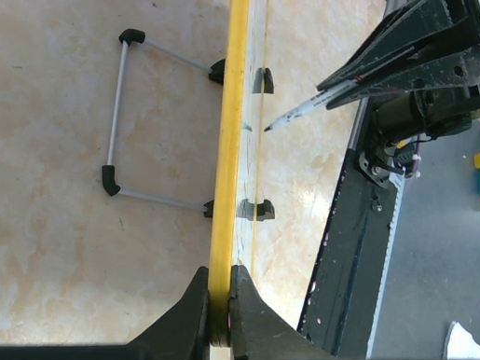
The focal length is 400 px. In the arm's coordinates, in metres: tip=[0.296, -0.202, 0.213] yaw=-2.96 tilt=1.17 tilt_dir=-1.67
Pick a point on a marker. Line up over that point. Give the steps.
Marker: pixel (329, 93)
Where the gripper would land: (79, 295)
Error right in the image ≈ 0.144 m
Error up in the image ≈ 0.155 m
Image right, in the arm's axes = (cos(yaw), sin(yaw)) = (cos(-2.96), sin(-2.96)) = (-0.984, -0.181)
Image up, in the arm's axes = (-sin(yaw), cos(yaw)) = (0.181, -0.984)
Move = error right · image right + error up · image up = 0.144 · (-0.984, -0.181) + 0.155 · (0.181, -0.984) = (-0.114, -0.179) m
Target = tip + move = (0.296, -0.202) + (-0.114, -0.179) = (0.182, -0.381) m
Distance to move = √((-0.114)² + (-0.179)²) = 0.212 m
Already lined up (within 0.02 m)? 0.212 ≥ 0.02, so no
